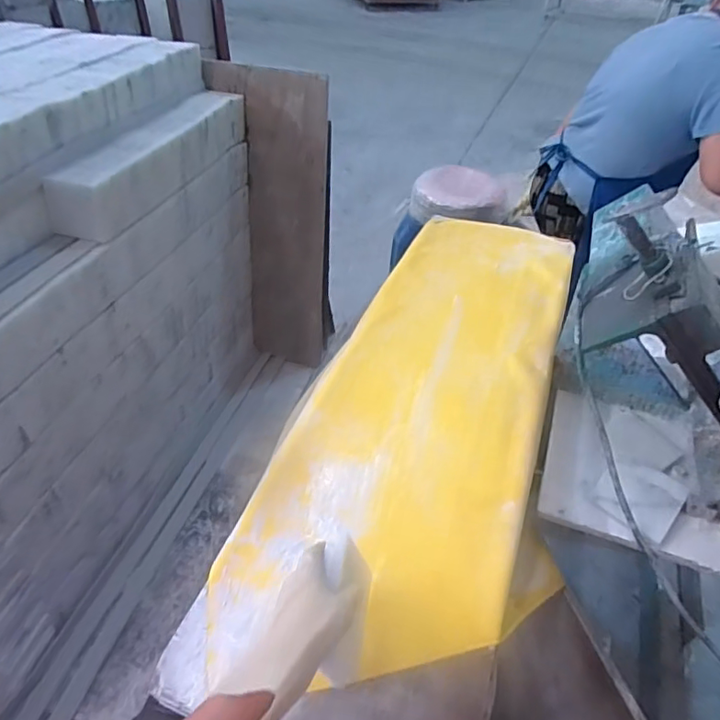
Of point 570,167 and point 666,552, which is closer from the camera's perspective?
point 666,552

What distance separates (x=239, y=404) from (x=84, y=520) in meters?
0.568

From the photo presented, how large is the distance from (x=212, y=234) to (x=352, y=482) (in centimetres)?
85.4

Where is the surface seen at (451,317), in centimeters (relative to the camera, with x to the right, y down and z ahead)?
(16.0, -7.5, 93.7)

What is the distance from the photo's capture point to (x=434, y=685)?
0.517 meters

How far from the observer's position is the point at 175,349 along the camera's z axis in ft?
4.123

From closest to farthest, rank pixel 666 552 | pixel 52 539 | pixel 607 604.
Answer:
pixel 666 552 → pixel 52 539 → pixel 607 604

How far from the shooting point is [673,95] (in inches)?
47.24

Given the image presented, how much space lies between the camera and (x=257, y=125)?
1.350m

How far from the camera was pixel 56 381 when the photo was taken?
0.912 meters

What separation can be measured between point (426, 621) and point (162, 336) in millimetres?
880

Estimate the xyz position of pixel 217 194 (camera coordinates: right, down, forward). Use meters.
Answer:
(-0.347, -0.402, 1.297)

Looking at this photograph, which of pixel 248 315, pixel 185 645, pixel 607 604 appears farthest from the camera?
pixel 248 315

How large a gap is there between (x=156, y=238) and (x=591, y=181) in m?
1.044

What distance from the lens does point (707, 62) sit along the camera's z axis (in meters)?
1.146

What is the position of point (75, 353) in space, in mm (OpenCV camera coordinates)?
(-502, -12, 943)

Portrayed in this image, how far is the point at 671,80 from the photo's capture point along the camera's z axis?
1.197 metres

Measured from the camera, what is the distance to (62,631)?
1035mm

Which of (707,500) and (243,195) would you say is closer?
(707,500)

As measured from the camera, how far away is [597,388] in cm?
86.4

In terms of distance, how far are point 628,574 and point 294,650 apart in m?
1.235

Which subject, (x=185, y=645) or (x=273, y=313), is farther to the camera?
(x=273, y=313)

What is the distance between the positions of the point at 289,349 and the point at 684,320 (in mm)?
1248
